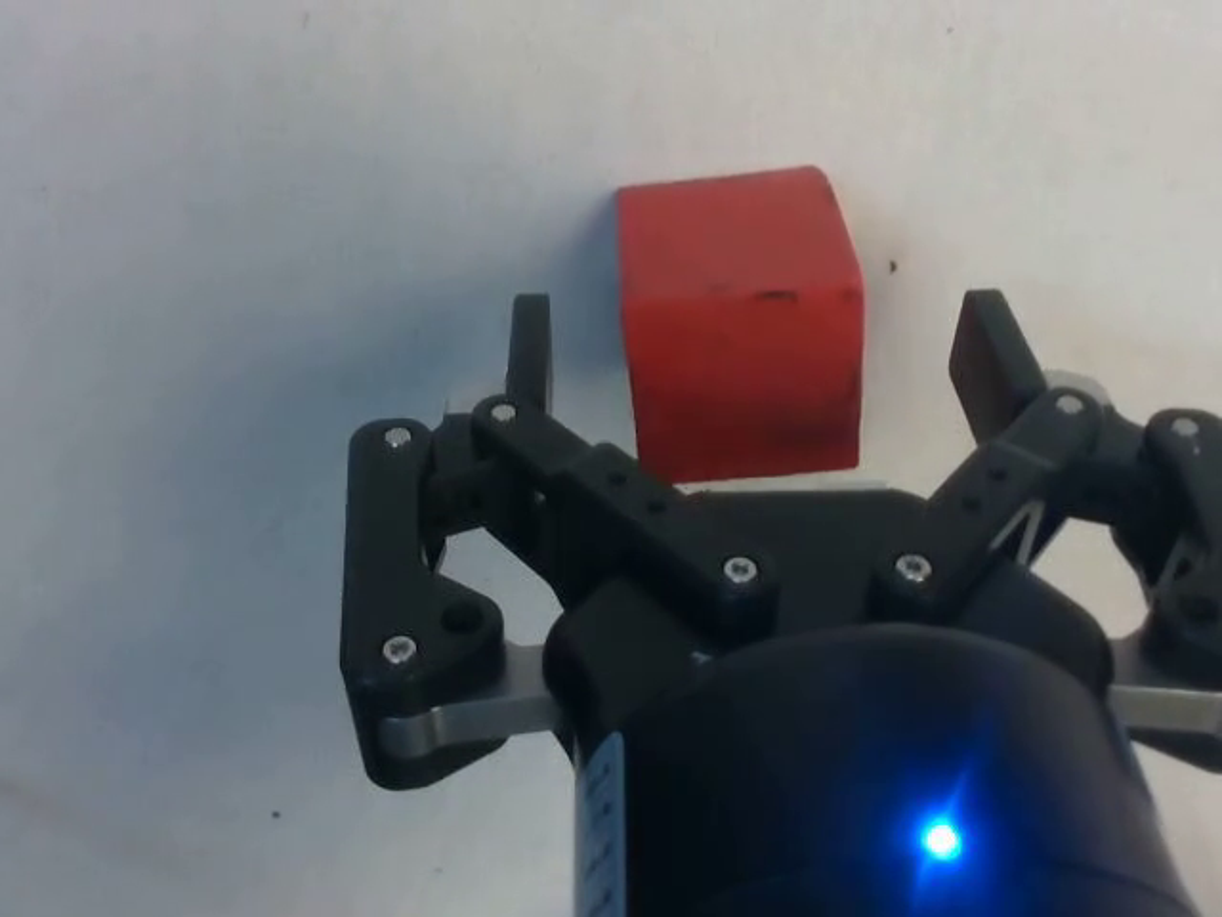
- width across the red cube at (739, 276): 48 mm.
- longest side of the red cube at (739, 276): 68 mm.
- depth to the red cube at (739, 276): 234 mm.
